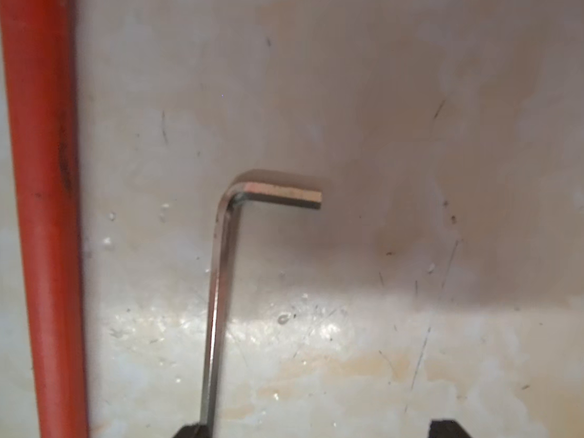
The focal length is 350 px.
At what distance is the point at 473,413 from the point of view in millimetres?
131

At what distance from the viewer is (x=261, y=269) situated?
0.395 ft

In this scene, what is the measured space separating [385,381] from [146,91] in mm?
122

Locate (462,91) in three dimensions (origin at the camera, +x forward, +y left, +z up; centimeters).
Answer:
(10.6, -5.1, 3.5)

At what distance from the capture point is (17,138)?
102 mm

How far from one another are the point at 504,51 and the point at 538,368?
0.347 ft

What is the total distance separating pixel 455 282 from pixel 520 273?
0.022 metres

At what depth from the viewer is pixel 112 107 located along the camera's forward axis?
0.111 m

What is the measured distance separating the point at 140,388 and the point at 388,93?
0.427 ft

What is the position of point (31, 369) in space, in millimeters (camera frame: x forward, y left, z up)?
(132, 96, -52)

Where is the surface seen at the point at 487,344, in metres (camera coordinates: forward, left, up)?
(0.124, -0.073, -0.043)

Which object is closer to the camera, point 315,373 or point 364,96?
point 364,96

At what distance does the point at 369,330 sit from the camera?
0.124 meters

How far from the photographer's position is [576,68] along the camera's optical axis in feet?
0.338

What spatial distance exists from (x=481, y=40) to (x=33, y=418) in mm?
199

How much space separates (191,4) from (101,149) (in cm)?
4.8

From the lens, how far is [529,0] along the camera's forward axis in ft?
0.329

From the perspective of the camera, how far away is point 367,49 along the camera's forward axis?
0.344 ft

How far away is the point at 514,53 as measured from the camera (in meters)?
0.103

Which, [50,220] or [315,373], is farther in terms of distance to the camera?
[315,373]
